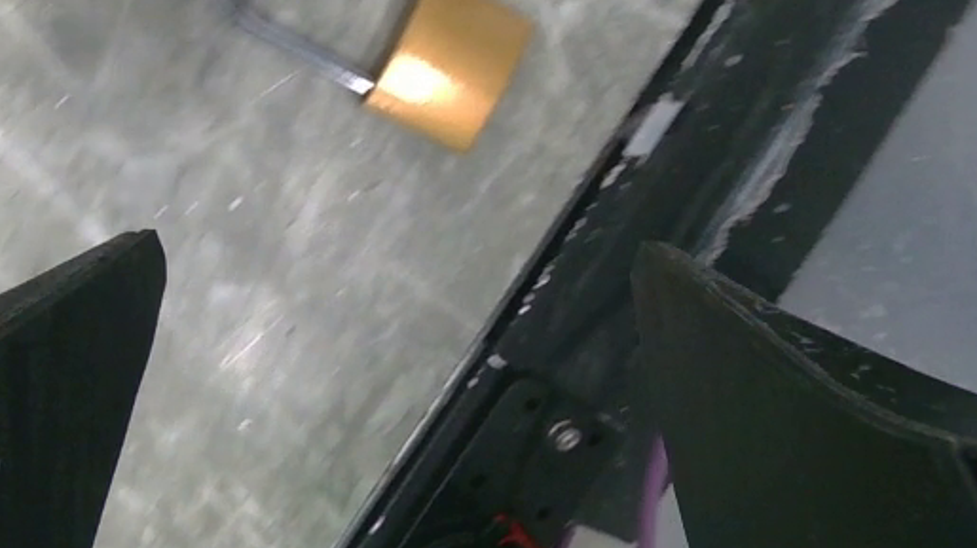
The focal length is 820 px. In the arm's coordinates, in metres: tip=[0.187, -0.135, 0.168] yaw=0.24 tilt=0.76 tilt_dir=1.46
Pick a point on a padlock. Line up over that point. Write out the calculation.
Padlock: at (435, 90)
Going straight down, the gripper lands at: (275, 130)
Gap right in the image ≈ 0.055 m
Gap up in the image ≈ 0.015 m
Image right, in the arm's axes = (cos(yaw), sin(yaw)) = (cos(0.24), sin(0.24)) = (0.971, 0.238)
Image up, in the arm's axes = (-sin(yaw), cos(yaw)) = (-0.238, 0.971)
Move = gap right × image right + gap up × image up = 0.055 × (0.971, 0.238) + 0.015 × (-0.238, 0.971) = (0.050, 0.028) m
Goal = tip + move = (0.187, -0.135) + (0.050, 0.028) = (0.237, -0.107) m
Distance to move = √(0.050² + 0.028²) = 0.057 m
Lined up before the move (within 0.02 m)? 0.057 ≥ 0.02, so no
